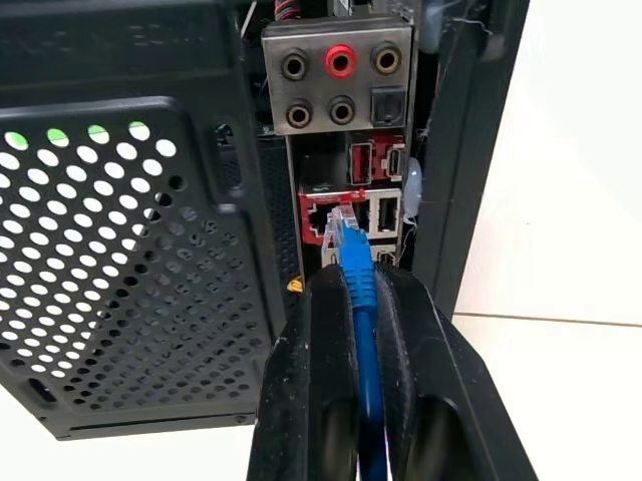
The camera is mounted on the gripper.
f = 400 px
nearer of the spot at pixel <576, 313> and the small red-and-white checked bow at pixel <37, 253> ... No small red-and-white checked bow in view
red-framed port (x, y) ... <324, 215>
